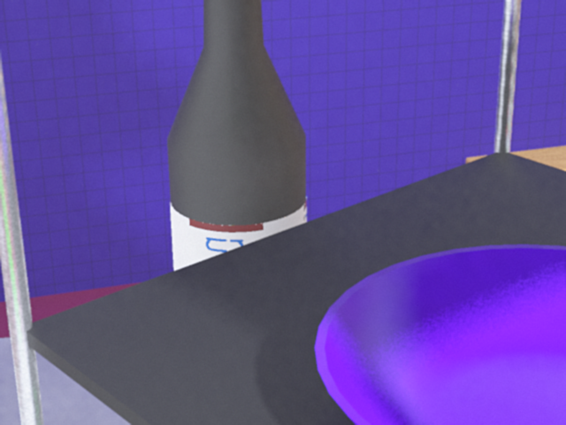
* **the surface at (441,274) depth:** 0.40 meters
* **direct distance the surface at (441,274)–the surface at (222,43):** 0.22 meters
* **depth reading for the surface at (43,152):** 2.73 meters
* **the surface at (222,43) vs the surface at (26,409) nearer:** the surface at (26,409)
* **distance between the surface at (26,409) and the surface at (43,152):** 2.36 meters
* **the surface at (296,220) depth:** 0.60 meters
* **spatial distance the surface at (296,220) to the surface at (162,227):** 2.32 meters
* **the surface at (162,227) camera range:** 2.90 meters
